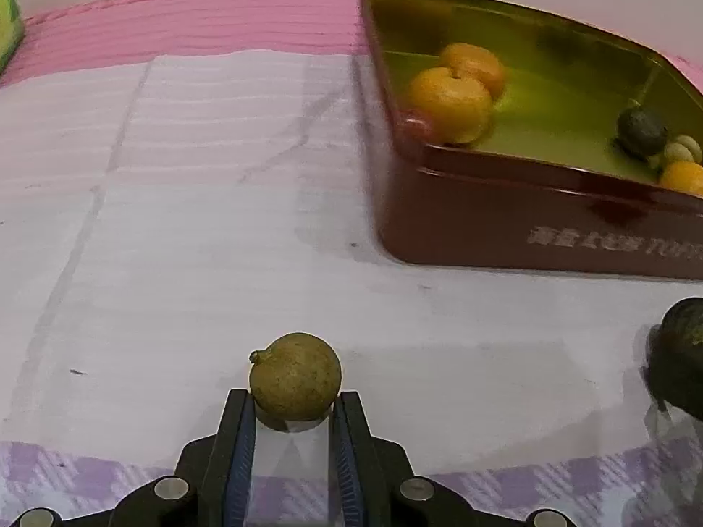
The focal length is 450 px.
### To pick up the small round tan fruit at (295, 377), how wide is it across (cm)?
2.5 cm.

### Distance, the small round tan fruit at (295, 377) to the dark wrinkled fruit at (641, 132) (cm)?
25.4 cm.

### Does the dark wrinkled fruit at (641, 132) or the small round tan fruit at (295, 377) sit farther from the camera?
The dark wrinkled fruit.

